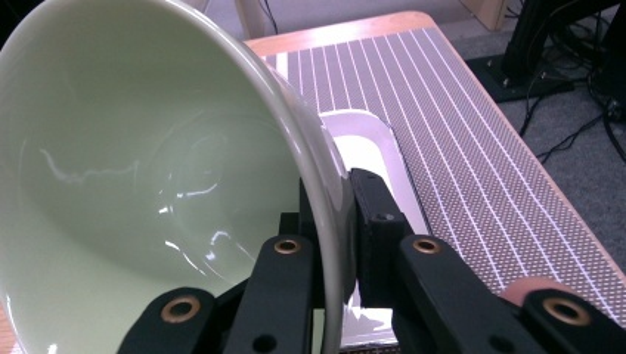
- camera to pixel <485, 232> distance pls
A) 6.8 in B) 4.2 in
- A
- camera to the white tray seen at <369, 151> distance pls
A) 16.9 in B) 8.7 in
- B
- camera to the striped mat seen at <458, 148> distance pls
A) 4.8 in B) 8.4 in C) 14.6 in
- B
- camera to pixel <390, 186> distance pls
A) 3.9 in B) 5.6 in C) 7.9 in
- C
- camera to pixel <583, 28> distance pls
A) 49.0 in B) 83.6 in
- A
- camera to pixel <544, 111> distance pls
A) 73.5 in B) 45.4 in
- B
